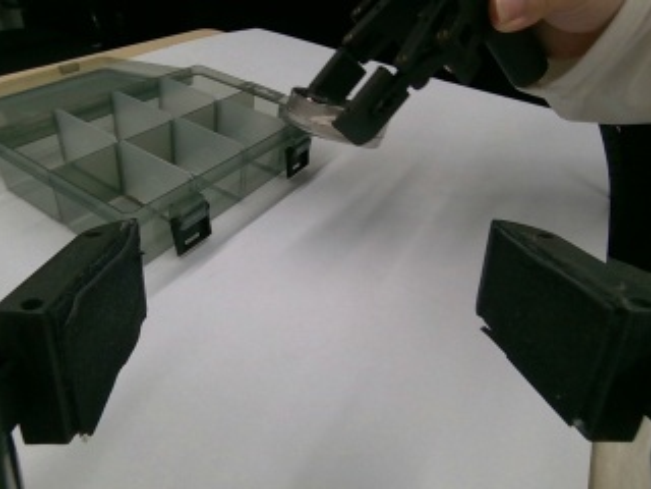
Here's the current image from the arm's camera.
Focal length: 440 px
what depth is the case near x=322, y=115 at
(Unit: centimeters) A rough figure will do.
25cm
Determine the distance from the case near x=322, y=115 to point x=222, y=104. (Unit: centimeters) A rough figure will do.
12cm
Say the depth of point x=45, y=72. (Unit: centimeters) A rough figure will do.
40cm
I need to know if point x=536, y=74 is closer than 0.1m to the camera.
no
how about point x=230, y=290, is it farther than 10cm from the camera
yes
